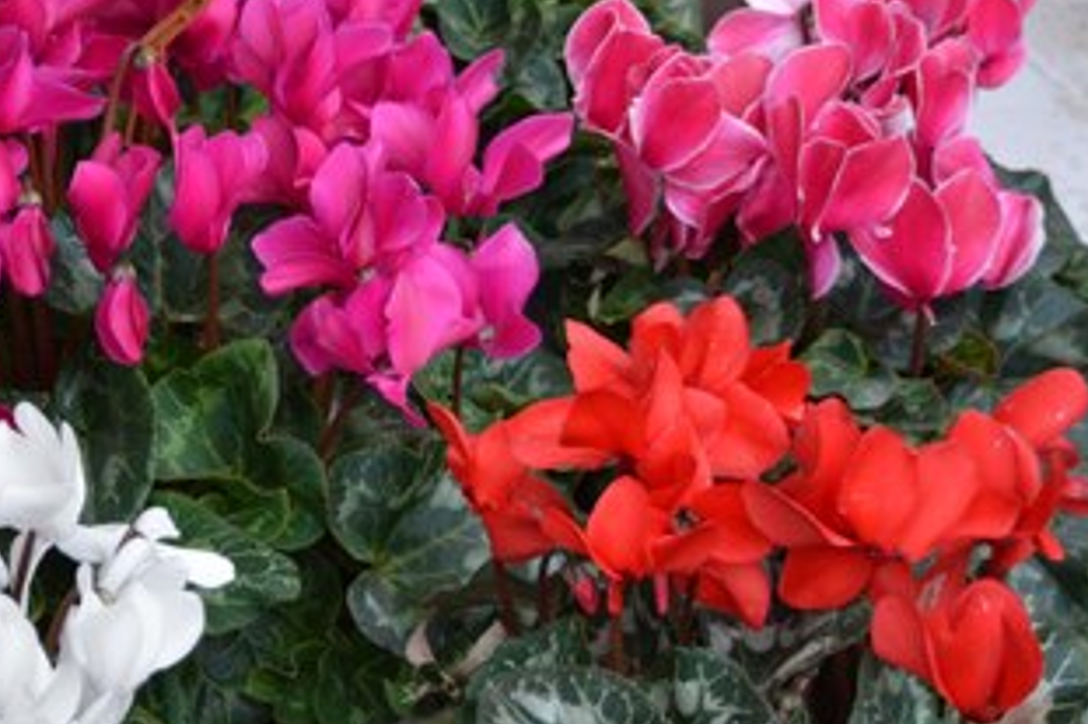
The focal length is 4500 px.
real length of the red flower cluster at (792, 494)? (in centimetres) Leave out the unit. 20.7
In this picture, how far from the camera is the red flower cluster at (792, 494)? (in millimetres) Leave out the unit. 1465
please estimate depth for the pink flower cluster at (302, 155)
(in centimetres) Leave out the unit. 168.6
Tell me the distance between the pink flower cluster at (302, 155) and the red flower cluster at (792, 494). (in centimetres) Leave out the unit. 29.2
